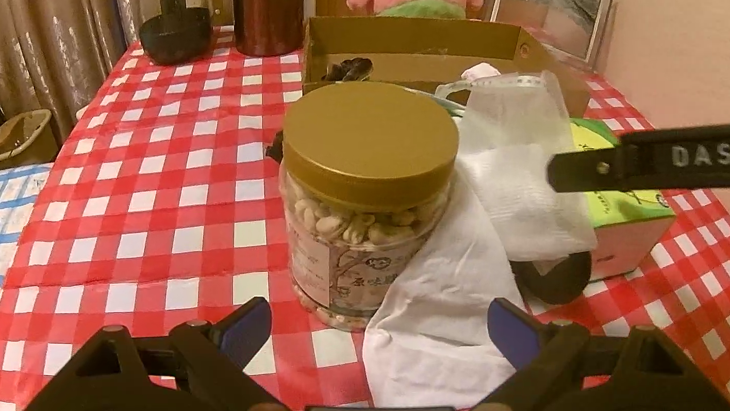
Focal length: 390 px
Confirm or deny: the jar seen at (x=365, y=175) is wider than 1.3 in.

Yes

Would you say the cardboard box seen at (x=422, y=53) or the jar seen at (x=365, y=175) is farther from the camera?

cardboard box

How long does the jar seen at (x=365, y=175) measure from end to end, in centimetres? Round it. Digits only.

16

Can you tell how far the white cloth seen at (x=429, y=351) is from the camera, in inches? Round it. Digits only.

9

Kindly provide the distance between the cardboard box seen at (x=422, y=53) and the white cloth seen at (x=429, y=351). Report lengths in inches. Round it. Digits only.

18

